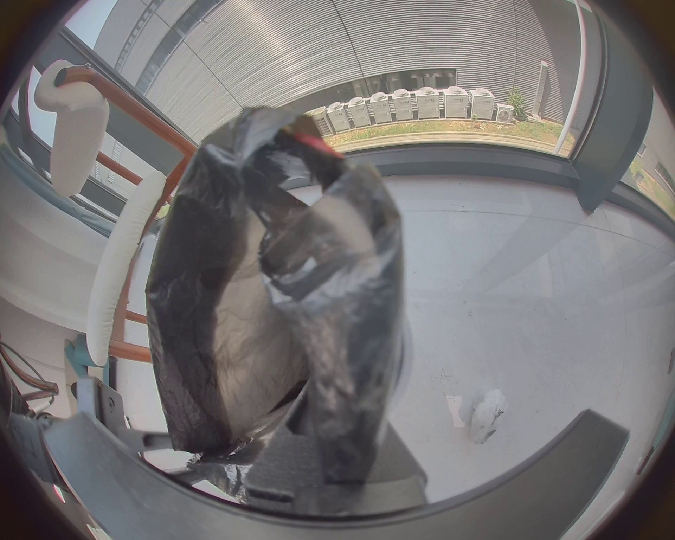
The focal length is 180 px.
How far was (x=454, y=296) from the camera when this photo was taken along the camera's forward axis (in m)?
0.38

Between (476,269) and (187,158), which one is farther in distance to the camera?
(476,269)

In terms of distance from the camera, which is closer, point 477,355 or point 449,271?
point 477,355

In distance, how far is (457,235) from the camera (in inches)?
16.29

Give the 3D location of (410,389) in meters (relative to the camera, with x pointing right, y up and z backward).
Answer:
(0.164, -0.261, -0.345)

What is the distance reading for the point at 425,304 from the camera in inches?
15.53

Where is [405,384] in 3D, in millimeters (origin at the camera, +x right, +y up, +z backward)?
(153, -251, -353)

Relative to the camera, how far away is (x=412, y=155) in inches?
18.86

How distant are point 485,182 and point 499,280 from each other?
30.4cm

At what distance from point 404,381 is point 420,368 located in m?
0.05

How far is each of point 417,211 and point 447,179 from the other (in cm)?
15.9

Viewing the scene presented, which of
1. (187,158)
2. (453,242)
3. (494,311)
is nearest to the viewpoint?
(187,158)

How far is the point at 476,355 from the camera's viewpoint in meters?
0.32

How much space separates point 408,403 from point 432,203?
0.51 m

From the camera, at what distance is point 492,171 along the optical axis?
1.303 feet

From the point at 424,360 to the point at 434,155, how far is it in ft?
1.82

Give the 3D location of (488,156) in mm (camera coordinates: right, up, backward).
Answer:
(447, 336, -385)

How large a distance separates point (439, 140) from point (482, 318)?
20.38 inches

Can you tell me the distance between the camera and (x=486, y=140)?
37.4cm

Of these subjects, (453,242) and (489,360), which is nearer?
(489,360)

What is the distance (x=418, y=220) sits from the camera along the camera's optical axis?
466 millimetres

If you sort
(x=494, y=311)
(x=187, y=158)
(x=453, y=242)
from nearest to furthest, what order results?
(x=187, y=158) < (x=494, y=311) < (x=453, y=242)

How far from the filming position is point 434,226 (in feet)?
1.46
